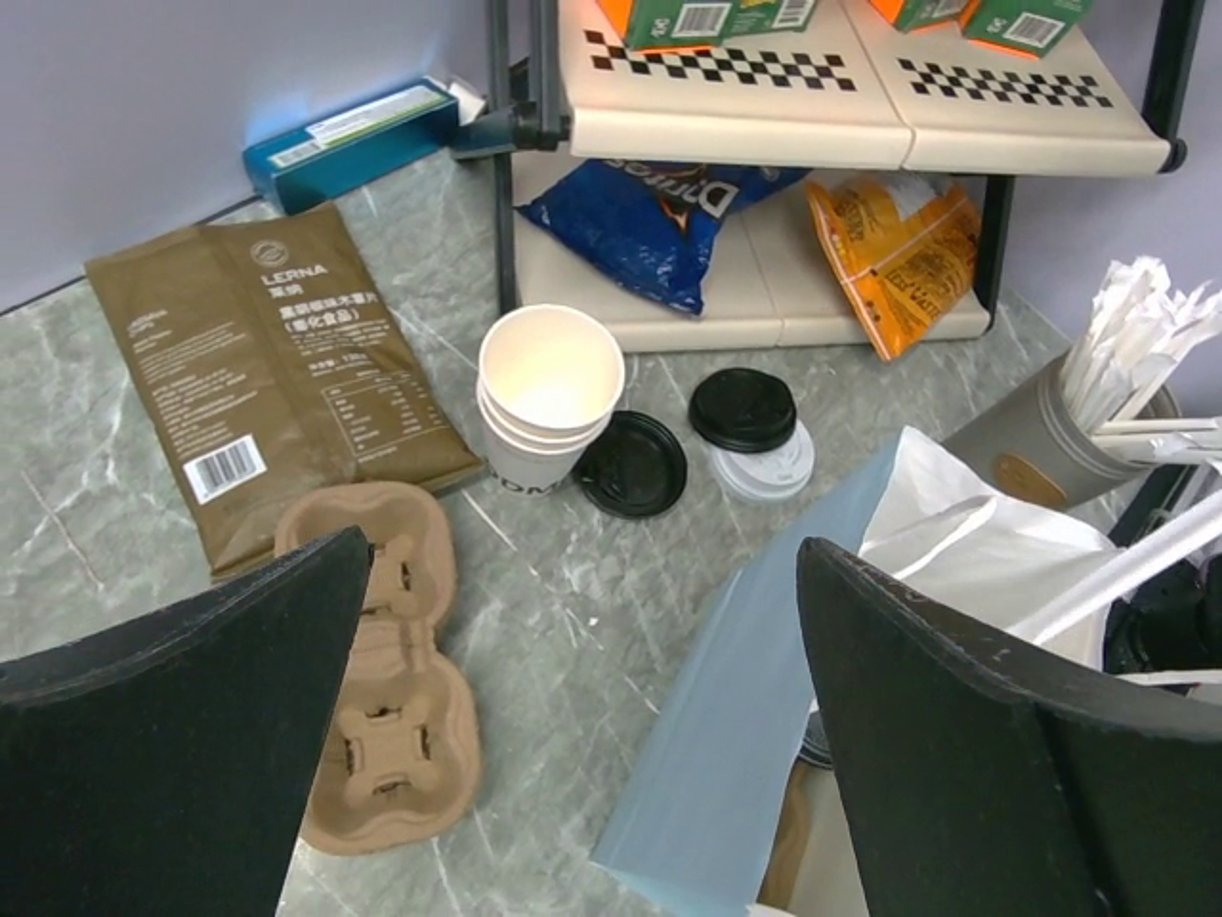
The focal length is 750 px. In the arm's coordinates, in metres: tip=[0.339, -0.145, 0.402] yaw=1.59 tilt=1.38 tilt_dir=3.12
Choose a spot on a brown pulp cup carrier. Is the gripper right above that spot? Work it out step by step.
Brown pulp cup carrier: pixel (396, 778)
Spot straight below the gripper: (488, 752)
Gap right in the picture ≈ -0.052 m
Gap up in the picture ≈ -0.013 m
Picture right, in the arm's axes = (cos(yaw), sin(yaw)) = (cos(1.59), sin(1.59)) = (-0.019, 1.000)
Picture up, in the arm's axes = (-sin(yaw), cos(yaw)) = (-1.000, -0.019)
Move = gap right * picture right + gap up * picture up = -0.052 * (-0.019, 1.000) + (-0.013) * (-1.000, -0.019) = (0.014, -0.052) m
New position = tip + move = (0.339, -0.145) + (0.014, -0.052) = (0.353, -0.197) m
Distance to move = sqrt(0.014^2 + (-0.052)^2) = 0.054 m
Lined up (within 0.02 m)? 0.054 >= 0.02, so no
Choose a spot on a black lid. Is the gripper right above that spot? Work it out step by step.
Black lid: pixel (631, 472)
Spot straight below the gripper: (488, 752)
Gap right in the picture ≈ 0.096 m
Gap up in the picture ≈ 0.216 m
Picture right, in the arm's axes = (cos(yaw), sin(yaw)) = (cos(1.59), sin(1.59)) = (-0.019, 1.000)
Picture up, in the arm's axes = (-sin(yaw), cos(yaw)) = (-1.000, -0.019)
Move = gap right * picture right + gap up * picture up = 0.096 * (-0.019, 1.000) + 0.216 * (-1.000, -0.019) = (-0.218, 0.092) m
New position = tip + move = (0.339, -0.145) + (-0.218, 0.092) = (0.121, -0.053) m
Distance to move = sqrt((-0.218)^2 + 0.092^2) = 0.237 m
Lined up (within 0.02 m)? 0.237 >= 0.02, so no
